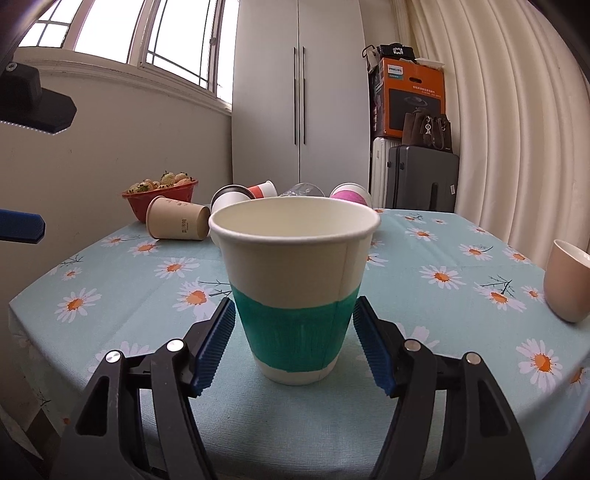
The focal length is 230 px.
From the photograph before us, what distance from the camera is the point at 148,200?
1.225ft

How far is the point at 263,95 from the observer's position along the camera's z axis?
1373mm

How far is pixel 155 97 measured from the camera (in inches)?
26.74

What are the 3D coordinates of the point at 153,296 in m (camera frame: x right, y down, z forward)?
(-0.133, 0.049, 0.184)

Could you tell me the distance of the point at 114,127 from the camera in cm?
51.9

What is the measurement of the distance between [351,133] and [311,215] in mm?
1562

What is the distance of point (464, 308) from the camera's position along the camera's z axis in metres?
0.158

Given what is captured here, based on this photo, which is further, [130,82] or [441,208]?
[441,208]

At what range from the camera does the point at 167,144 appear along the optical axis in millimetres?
857

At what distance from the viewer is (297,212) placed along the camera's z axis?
0.126m

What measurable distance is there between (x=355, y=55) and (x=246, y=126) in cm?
99.7

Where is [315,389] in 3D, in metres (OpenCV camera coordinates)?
(0.013, 0.079, 0.107)

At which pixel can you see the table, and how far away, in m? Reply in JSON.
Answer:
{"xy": [423, 258], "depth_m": 0.257}

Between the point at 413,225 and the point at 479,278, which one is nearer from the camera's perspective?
the point at 479,278

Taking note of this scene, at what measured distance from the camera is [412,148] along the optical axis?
957 millimetres

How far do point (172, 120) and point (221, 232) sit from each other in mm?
1111

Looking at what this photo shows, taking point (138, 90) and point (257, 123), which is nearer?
point (138, 90)

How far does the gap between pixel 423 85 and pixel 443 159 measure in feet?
1.764
